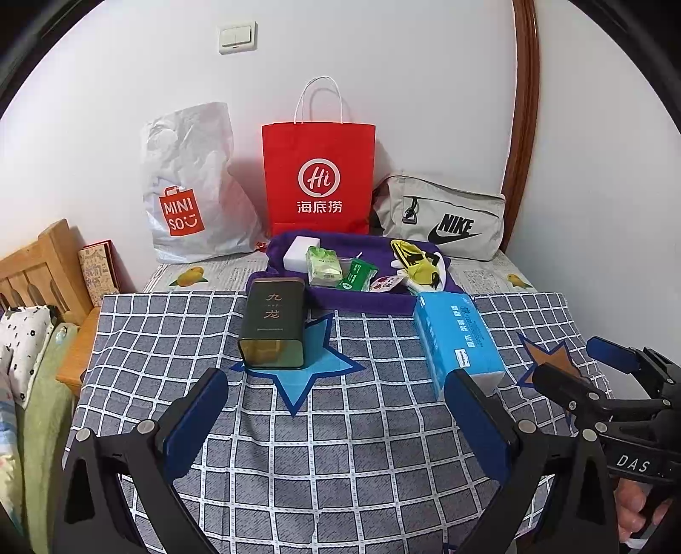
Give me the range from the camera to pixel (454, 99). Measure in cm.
50.2
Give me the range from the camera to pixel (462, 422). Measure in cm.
8.8
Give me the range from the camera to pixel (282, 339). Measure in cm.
29.4
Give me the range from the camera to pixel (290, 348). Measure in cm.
30.6
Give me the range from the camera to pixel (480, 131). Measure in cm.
56.1
